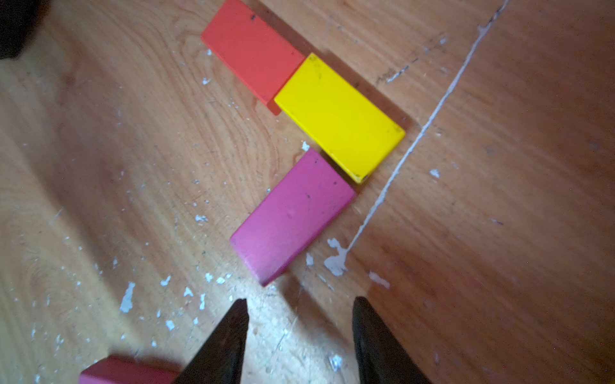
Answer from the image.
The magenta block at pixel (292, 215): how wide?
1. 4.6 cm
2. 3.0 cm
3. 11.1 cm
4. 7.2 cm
2
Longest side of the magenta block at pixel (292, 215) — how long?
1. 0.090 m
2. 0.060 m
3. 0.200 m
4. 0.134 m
2
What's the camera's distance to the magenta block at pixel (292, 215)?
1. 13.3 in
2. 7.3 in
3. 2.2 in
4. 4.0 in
4
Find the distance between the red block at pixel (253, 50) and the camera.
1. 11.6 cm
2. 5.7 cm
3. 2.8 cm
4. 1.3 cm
1
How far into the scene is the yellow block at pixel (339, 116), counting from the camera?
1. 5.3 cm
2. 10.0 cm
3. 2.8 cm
2
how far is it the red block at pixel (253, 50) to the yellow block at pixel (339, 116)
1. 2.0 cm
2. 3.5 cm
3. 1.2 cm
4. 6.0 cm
4
